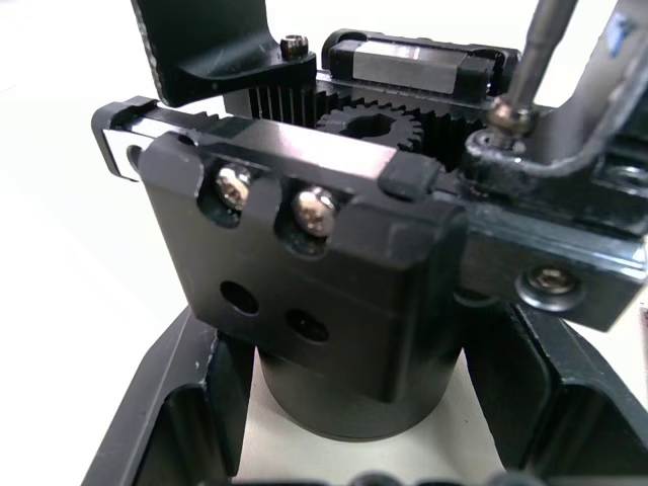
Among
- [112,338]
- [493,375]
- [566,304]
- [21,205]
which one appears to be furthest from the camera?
[21,205]

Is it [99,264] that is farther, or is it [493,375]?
[99,264]

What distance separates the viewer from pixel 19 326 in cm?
10.6

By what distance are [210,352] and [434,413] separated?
5.6 centimetres

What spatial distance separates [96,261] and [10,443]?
0.054m

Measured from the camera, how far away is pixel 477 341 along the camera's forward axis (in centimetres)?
7.5

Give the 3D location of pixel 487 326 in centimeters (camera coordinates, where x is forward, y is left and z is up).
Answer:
(7.1, -2.9, -1.5)

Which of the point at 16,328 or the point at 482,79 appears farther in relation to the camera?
the point at 16,328

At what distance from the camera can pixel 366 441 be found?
8.4 centimetres

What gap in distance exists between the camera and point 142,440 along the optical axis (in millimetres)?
52

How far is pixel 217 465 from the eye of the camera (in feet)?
0.214

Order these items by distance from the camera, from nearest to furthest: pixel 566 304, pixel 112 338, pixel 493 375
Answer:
pixel 566 304, pixel 493 375, pixel 112 338

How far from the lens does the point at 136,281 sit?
0.385 feet

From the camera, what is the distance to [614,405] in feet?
0.178

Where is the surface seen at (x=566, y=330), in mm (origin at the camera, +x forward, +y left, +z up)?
(64, -39, -14)

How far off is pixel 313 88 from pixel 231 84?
15 mm

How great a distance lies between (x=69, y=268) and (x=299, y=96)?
0.096 metres

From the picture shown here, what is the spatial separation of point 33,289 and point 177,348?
0.265ft

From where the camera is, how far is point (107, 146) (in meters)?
0.064

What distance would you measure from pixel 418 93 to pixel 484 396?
0.057 metres

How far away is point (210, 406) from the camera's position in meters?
0.060

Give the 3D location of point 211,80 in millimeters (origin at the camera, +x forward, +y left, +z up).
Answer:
(62, 18, 25)

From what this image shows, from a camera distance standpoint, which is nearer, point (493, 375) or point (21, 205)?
point (493, 375)
